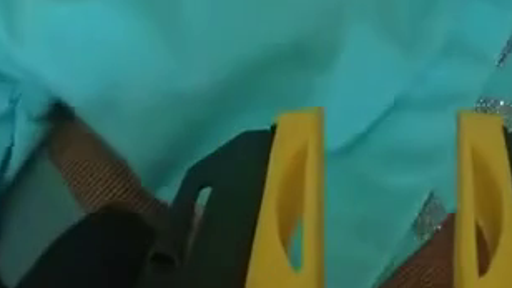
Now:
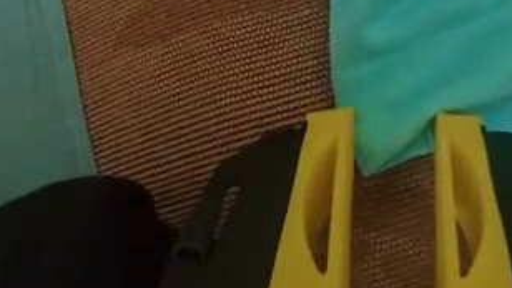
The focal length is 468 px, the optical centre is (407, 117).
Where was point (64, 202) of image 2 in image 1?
[84, 237]
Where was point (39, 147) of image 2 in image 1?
[44, 222]
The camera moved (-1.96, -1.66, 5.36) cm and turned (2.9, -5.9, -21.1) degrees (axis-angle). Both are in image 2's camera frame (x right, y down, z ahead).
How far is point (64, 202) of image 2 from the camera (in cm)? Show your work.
In image 1: (84, 237)
Lens distortion: too large to triangulate
Depth by eye: about 12.0 cm
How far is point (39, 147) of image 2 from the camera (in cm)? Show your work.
In image 1: (44, 222)
Lens distortion: too large to triangulate
Depth by eye: about 17.4 cm
